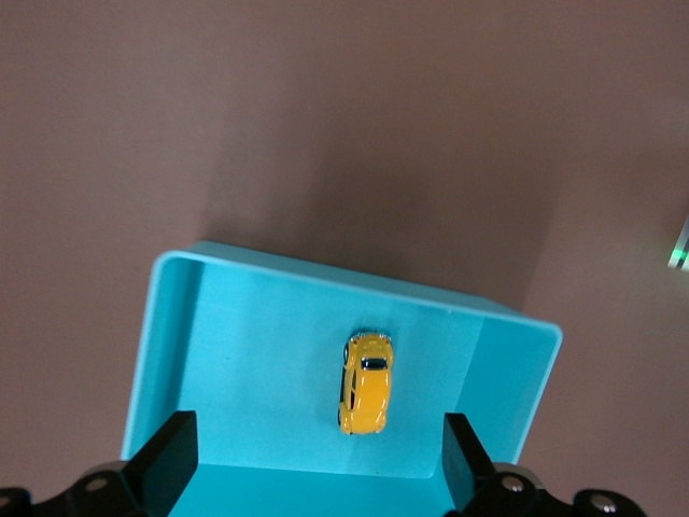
(1) In which direction and by how much should the end effector translate sideways to align with the bin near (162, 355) in mm? Tell me briefly.
Solution: Roughly 138 millimeters to the left.
(2) Which way is the yellow beetle car from the fingertips, left or right, and how far in mm? Tell me briefly.
Solution: I'd say 27 millimeters to the right.
(3) Along the tool's pointing axis, how far past the tip is the yellow beetle car in mm? Tell me briefly.
Solution: I'd say 220 millimeters.
(4) how far do the fingers have to go forward to get to the bin
Use mm. Tell me briefly.
Solution: About 164 millimeters.
